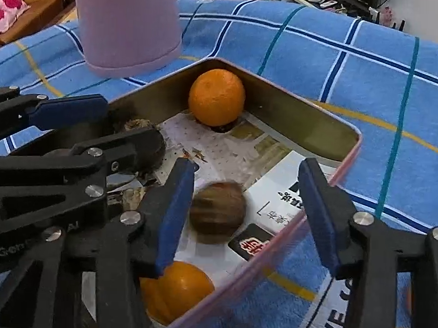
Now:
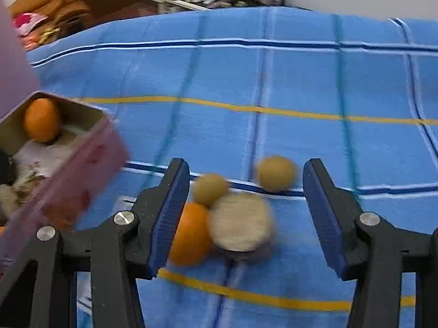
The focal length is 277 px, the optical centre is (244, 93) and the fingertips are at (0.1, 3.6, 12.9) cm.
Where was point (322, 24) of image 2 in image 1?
out of view
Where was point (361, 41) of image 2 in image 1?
out of view
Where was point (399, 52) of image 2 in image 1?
out of view
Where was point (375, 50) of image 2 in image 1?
out of view
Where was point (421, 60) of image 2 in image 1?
out of view
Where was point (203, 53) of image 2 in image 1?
[417, 85]
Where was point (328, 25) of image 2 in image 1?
out of view
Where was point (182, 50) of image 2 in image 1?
[394, 72]
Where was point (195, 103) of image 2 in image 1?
[411, 140]
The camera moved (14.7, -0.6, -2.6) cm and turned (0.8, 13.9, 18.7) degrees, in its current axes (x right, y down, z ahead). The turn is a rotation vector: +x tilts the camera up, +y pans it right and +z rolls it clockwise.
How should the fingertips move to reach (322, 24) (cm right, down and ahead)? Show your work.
Match in image 1: out of view, so can't triangulate
Estimated depth ≈ 28.4 cm
Right of the camera ≈ 8.4 cm
Down from the camera ≈ -7.5 cm
From the fingertips = (right, down, depth) − fingertips = (8.4, -7.5, 28.4) − (0.1, 3.6, 12.9) = (8.3, -11.1, 15.5) cm
Would closing now pinch that exact spot? no
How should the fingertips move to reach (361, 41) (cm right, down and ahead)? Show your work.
Match in image 1: out of view, so can't triangulate
Estimated depth ≈ 26.2 cm
Right of the camera ≈ 12.0 cm
Down from the camera ≈ -5.3 cm
From the fingertips = (right, down, depth) − fingertips = (12.0, -5.3, 26.2) − (0.1, 3.6, 12.9) = (11.9, -8.9, 13.3) cm
Would closing now pinch that exact spot? no
